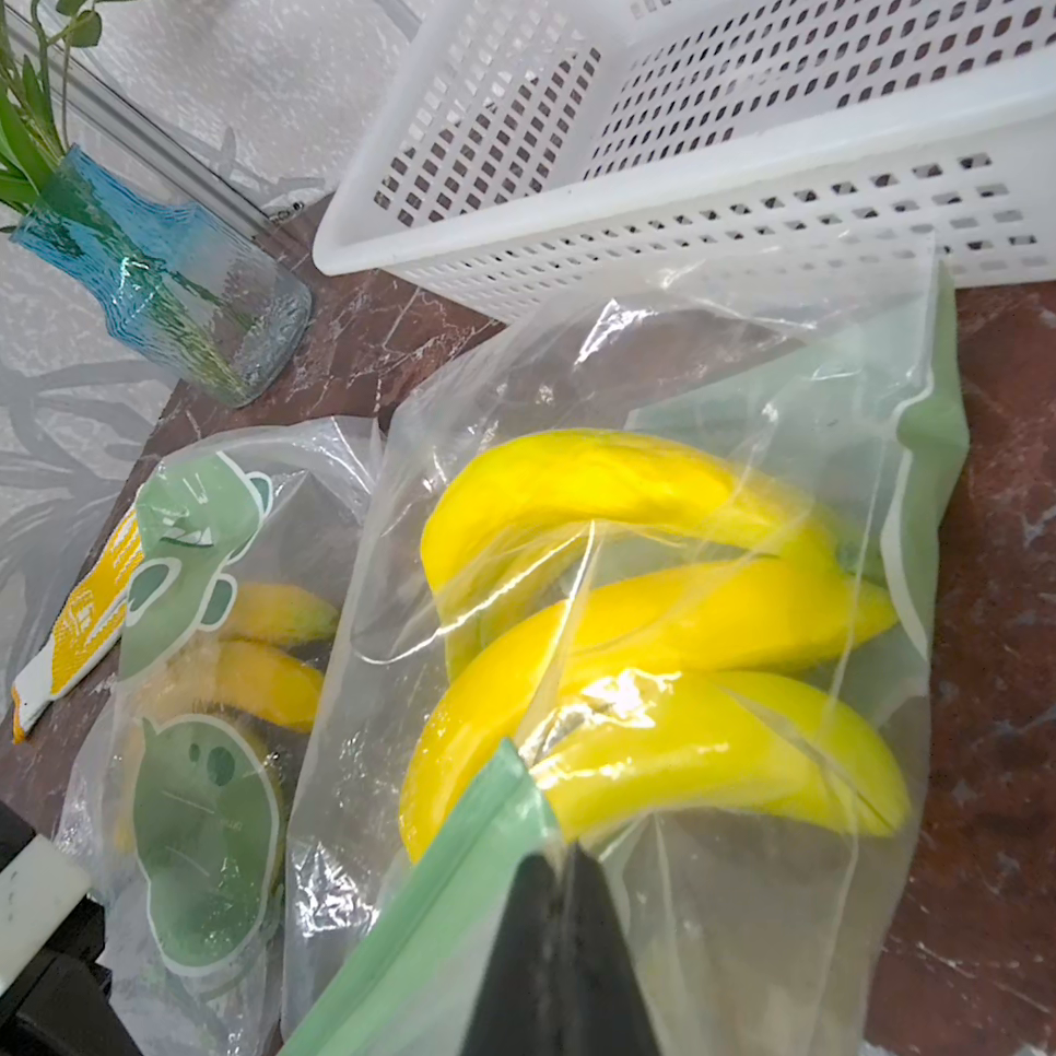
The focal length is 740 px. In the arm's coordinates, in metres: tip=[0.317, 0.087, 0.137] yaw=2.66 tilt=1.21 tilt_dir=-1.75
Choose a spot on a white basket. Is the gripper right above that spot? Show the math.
White basket: pixel (813, 37)
Going straight down, the gripper lands at: (898, 969)
Gap right in the picture ≈ 0.057 m (as if seen from straight overhead; perspective puts the point's pixel left of the landing spot)
Gap up in the picture ≈ 0.340 m
Picture right, in the arm's axes = (cos(yaw), sin(yaw)) = (cos(2.66), sin(2.66)) = (-0.886, 0.463)
Picture up, in the arm's axes = (-sin(yaw), cos(yaw)) = (-0.463, -0.886)
Move = gap right × picture right + gap up × picture up = 0.057 × (-0.886, 0.463) + 0.340 × (-0.463, -0.886) = (-0.208, -0.275) m
New position = tip + move = (0.317, 0.087) + (-0.208, -0.275) = (0.109, -0.188) m
Distance to move = √((-0.208)² + (-0.275)²) = 0.345 m
Lined up (within 0.02 m)? 0.345 ≥ 0.02, so no
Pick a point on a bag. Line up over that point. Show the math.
Bag: pixel (253, 506)
Going straight down, the gripper lands at: (898, 969)
Gap right in the picture ≈ -0.280 m
Gap up in the picture ≈ 0.212 m
Picture right, in the arm's axes = (cos(yaw), sin(yaw)) = (cos(2.66), sin(2.66)) = (-0.886, 0.463)
Picture up, in the arm's axes = (-sin(yaw), cos(yaw)) = (-0.463, -0.886)
Move = gap right × picture right + gap up × picture up = -0.280 × (-0.886, 0.463) + 0.212 × (-0.463, -0.886) = (0.150, -0.317) m
New position = tip + move = (0.317, 0.087) + (0.150, -0.317) = (0.467, -0.230) m
Distance to move = √(0.150² + (-0.317)²) = 0.351 m
Already lined up (within 0.02 m)? 0.351 ≥ 0.02, so no
